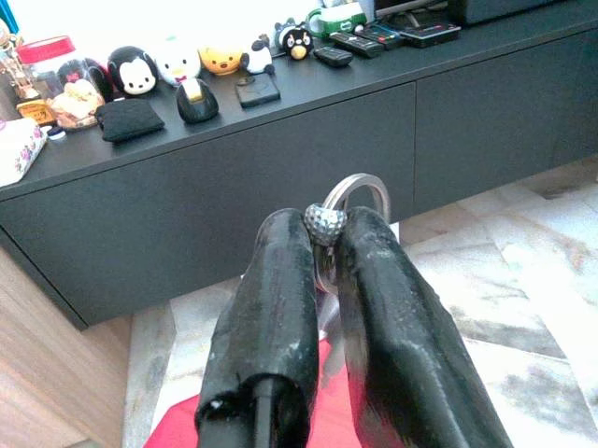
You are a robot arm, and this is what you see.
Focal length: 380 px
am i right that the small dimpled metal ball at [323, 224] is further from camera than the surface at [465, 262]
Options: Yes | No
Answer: No
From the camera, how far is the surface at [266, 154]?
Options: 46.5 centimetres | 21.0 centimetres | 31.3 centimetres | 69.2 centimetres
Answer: 69.2 centimetres
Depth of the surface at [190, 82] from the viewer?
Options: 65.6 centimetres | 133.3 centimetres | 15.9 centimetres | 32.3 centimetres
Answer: 65.6 centimetres
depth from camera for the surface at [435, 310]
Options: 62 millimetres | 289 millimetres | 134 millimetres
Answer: 62 millimetres
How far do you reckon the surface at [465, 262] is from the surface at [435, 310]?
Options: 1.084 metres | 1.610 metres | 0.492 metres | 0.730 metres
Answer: 1.084 metres
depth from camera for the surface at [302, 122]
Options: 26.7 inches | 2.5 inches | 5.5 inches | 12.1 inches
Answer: 26.7 inches
